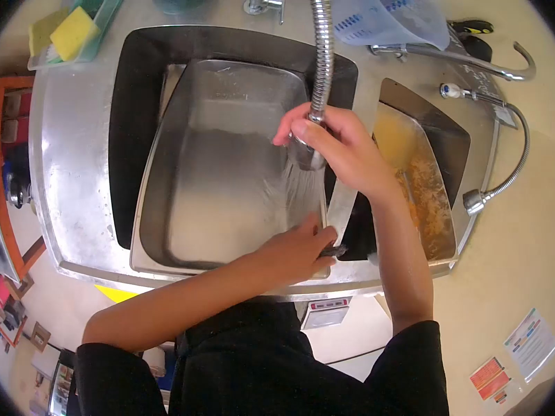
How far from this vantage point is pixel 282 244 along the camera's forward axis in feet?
1.013

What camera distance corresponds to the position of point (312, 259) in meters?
0.307

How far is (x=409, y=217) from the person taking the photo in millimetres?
228

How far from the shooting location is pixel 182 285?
242 mm

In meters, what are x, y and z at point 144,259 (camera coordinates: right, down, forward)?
(-0.199, 0.077, 0.268)

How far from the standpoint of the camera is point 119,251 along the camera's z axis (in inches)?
14.68

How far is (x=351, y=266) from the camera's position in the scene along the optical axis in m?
0.544

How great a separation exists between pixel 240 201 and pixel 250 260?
237mm

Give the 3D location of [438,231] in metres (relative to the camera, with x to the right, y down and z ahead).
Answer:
(0.546, 0.079, 0.573)

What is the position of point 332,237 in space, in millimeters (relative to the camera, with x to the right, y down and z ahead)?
(88, 47, 333)

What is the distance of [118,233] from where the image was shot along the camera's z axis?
14.25 inches

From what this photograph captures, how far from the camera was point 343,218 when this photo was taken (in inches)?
18.33

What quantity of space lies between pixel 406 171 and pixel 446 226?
0.277 m

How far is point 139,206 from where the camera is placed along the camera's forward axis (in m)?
0.289
